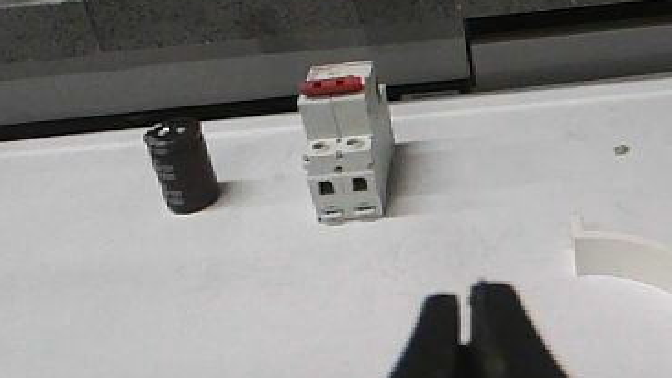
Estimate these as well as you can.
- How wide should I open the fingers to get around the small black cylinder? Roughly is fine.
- 3 centimeters
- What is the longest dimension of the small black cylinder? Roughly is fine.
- 5 centimeters
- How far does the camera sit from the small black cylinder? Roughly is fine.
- 49 centimeters
